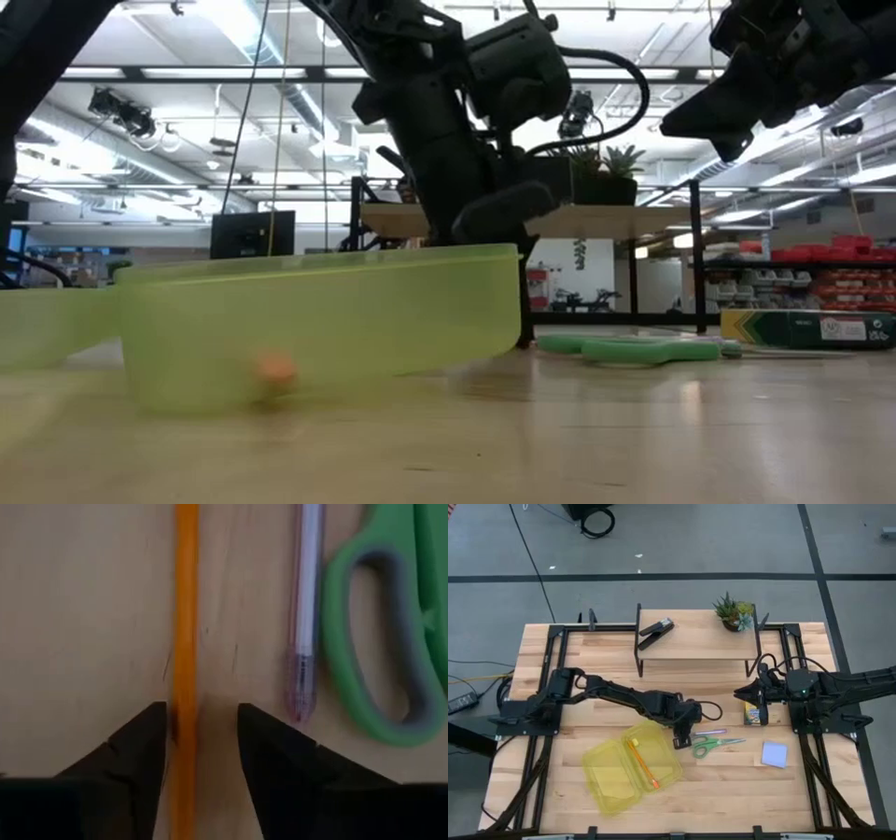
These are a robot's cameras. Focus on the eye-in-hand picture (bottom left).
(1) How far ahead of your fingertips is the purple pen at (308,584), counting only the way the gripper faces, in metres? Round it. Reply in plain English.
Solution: Ignoring sideways offset, the purple pen at (308,584) is ahead of the fingertips along the gripper's axis by 0.02 m.
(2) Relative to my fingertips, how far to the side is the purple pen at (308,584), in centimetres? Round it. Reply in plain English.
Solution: The TCP must translate sideways to align with the purple pen at (308,584), by 4 cm right.
